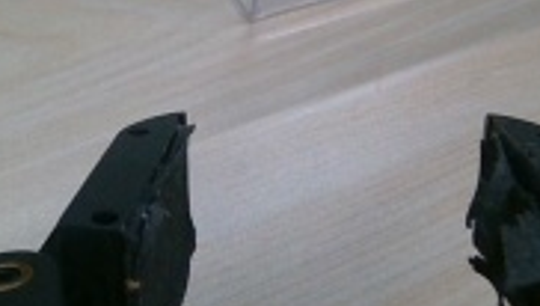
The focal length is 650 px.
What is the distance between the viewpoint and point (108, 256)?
0.073m

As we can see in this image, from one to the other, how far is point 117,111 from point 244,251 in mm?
51

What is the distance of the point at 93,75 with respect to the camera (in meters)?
0.176

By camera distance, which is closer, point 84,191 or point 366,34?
point 84,191

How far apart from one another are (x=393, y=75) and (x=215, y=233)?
0.074 meters

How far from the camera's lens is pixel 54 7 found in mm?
188

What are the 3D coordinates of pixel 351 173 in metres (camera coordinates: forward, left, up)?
(0.169, -0.021, -0.005)

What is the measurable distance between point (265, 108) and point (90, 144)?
47 millimetres

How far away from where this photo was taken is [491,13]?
21.0 centimetres

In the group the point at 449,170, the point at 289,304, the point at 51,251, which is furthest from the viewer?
the point at 449,170

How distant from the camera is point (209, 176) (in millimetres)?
163

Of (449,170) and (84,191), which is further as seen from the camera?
(449,170)

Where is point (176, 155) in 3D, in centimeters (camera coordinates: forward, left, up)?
(9.2, 1.3, 0.0)

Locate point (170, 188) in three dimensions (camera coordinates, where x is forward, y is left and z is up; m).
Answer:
(0.089, 0.014, -0.005)

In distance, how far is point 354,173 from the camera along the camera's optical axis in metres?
0.169

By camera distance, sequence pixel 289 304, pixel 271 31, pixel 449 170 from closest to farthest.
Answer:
pixel 289 304
pixel 449 170
pixel 271 31

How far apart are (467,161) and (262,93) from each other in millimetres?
59

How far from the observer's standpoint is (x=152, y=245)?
0.079 metres

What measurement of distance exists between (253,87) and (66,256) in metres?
0.112

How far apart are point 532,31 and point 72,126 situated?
5.78 inches

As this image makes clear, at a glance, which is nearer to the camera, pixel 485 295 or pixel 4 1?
pixel 485 295

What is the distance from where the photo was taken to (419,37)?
200mm

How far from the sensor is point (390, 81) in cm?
18.8
